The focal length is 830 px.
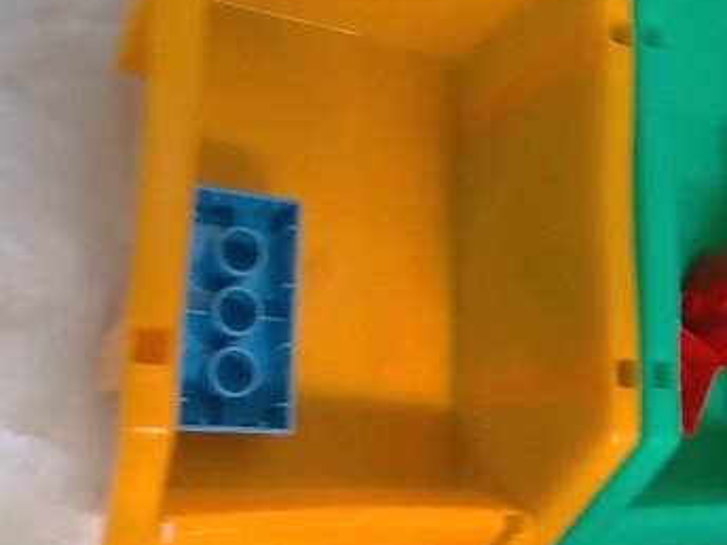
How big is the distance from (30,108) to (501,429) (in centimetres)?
15.7

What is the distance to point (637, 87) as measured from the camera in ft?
0.716

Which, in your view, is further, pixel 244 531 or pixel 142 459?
pixel 244 531

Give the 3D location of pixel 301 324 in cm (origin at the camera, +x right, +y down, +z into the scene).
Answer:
(-1.8, 1.6, 25.0)

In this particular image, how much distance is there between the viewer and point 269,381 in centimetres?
22.2

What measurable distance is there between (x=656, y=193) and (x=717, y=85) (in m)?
0.110

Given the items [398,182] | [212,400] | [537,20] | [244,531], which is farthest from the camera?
[398,182]

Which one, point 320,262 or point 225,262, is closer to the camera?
point 225,262

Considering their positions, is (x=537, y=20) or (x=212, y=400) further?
(x=537, y=20)

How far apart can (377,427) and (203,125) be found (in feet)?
0.338

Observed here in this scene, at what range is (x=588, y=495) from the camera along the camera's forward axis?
0.207 m

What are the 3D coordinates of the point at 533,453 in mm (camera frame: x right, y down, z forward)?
(45, 48, 216)

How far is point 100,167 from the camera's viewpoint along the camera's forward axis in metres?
0.239

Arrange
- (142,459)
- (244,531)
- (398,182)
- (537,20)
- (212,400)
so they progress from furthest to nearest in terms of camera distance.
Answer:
1. (398,182)
2. (537,20)
3. (212,400)
4. (244,531)
5. (142,459)

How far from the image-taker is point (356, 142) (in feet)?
0.878

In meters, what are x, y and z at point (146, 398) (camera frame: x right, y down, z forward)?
(-0.040, 0.024, 0.156)

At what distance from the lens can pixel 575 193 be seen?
219 millimetres

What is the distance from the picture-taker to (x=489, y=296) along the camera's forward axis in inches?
9.78

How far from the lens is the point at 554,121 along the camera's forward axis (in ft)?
0.770

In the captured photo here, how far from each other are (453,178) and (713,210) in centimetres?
11.7

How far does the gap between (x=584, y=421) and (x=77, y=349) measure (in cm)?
13.5

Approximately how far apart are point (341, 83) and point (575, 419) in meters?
0.130

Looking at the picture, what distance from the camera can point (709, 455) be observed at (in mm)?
298
